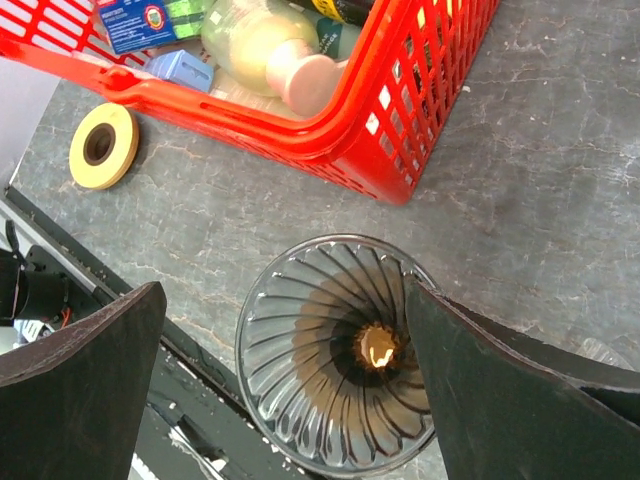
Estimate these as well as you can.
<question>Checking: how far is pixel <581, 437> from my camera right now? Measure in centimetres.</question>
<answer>6.4 centimetres.</answer>
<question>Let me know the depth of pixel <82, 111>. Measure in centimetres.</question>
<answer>62.4 centimetres.</answer>
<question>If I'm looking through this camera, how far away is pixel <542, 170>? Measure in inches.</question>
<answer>14.5 inches.</answer>
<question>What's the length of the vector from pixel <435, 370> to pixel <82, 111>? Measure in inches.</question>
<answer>26.6 inches.</answer>
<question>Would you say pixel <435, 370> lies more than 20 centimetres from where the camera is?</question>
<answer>No.</answer>
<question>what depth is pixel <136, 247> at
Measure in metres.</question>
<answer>0.527 metres.</answer>
